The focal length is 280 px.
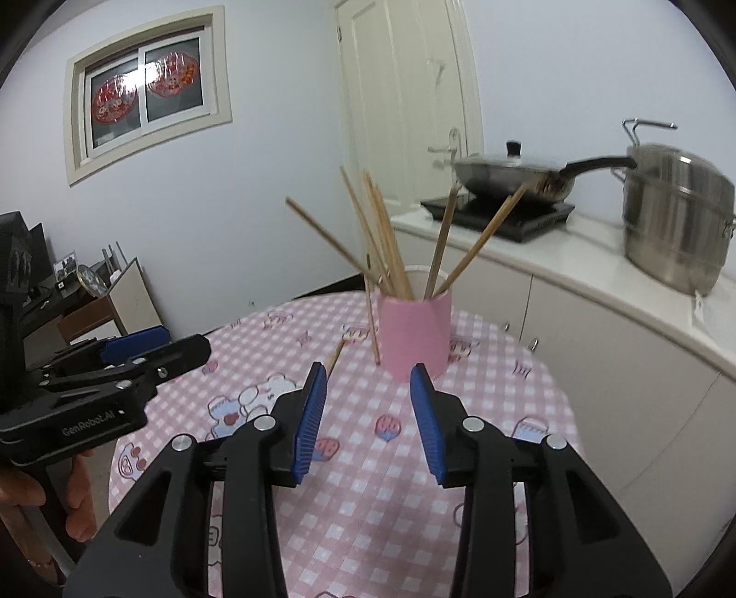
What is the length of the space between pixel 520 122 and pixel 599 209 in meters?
0.37

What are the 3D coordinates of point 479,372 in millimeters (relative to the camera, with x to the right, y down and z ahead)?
(134, 86, 311)

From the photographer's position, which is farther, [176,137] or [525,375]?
[176,137]

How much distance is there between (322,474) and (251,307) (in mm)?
1620

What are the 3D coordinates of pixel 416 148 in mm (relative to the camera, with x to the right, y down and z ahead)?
(225, -689, 1152)

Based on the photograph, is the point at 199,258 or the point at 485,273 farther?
the point at 199,258

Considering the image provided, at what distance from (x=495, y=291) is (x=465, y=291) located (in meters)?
0.08

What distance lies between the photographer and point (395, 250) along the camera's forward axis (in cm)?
32.4

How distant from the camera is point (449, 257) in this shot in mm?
569

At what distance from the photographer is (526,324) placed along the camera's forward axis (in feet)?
1.49

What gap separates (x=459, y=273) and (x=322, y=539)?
26.3cm

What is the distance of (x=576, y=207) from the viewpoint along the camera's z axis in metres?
0.67

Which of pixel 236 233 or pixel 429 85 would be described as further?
pixel 236 233

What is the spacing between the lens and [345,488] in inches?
8.22

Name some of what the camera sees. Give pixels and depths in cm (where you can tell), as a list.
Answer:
- steel steamer pot (676,215)
- lidded wok (511,176): 48.4 cm
- pink checked tablecloth (368,506): 19.1 cm
- white counter (598,284): 32.0 cm
- induction hob (529,223): 45.8 cm

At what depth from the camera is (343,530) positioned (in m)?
0.17

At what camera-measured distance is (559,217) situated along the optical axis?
1.823 ft

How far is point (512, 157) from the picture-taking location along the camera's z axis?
572 millimetres
